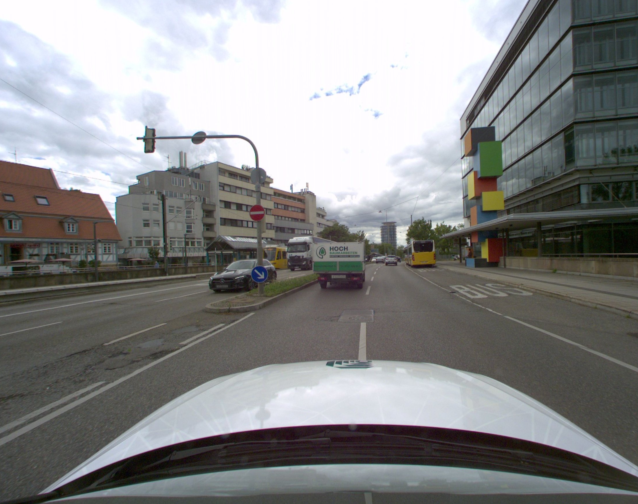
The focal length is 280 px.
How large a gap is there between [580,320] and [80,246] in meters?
47.7

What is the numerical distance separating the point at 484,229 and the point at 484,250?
5.97 feet

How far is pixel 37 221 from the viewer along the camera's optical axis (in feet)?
118

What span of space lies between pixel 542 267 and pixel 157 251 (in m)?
51.7

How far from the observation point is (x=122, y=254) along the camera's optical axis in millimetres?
50855

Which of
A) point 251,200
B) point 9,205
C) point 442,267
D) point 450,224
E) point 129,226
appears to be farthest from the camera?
point 251,200

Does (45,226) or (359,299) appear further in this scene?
(45,226)

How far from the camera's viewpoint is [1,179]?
1779 inches

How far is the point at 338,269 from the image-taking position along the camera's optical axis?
11.3 m

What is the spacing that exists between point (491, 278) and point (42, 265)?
43386 millimetres

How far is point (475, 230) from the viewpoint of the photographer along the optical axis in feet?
78.5

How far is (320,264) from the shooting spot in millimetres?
11482

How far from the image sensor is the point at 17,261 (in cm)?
2995

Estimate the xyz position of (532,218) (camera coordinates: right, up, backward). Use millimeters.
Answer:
(12803, 1981, -15633)

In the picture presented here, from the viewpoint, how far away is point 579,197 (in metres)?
18.0

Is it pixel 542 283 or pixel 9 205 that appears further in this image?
pixel 9 205

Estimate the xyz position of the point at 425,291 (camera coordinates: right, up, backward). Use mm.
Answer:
(4428, -1625, -11143)

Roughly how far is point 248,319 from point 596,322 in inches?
308

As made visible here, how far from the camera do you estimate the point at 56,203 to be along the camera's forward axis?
39.3m

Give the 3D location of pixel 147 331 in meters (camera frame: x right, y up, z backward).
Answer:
(-3.60, -1.67, -6.35)

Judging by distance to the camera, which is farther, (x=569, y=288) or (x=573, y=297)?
(x=569, y=288)

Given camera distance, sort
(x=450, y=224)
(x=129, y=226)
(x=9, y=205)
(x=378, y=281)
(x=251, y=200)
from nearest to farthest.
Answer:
(x=378, y=281) < (x=9, y=205) < (x=129, y=226) < (x=450, y=224) < (x=251, y=200)

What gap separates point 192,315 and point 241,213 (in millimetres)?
62492
